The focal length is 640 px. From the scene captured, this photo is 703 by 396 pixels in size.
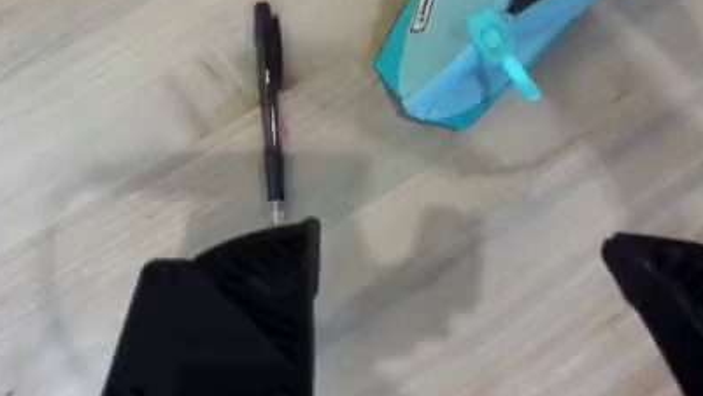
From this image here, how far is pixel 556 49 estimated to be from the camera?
451mm

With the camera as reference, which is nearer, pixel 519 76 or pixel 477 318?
pixel 519 76

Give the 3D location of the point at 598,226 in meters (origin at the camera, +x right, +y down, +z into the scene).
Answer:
(0.172, 0.020, 0.454)

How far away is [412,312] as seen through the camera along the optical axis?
1.401 feet

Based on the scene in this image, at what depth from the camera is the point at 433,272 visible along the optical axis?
1.412ft

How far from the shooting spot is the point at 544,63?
0.449 metres

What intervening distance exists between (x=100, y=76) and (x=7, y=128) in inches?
2.53

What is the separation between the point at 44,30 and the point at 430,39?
0.777 feet

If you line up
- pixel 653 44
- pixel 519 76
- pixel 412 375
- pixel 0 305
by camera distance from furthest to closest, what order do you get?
pixel 653 44
pixel 412 375
pixel 0 305
pixel 519 76

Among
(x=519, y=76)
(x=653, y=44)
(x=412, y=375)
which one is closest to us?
(x=519, y=76)

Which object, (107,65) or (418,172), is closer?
(107,65)

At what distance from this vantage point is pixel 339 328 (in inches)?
16.42

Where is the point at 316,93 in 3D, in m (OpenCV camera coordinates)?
(-0.023, -0.069, 0.418)

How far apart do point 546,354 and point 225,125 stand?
26.6cm

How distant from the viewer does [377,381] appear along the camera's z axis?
0.422m

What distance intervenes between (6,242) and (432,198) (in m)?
0.271

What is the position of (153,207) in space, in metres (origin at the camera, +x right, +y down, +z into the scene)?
(-0.125, 0.006, 0.396)

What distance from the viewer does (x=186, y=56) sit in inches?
15.83

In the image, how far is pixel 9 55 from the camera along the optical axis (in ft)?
1.253

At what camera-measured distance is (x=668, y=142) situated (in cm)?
46.7

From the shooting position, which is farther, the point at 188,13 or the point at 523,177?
the point at 523,177

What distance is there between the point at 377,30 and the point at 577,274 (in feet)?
0.710

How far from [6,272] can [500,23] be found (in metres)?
0.320
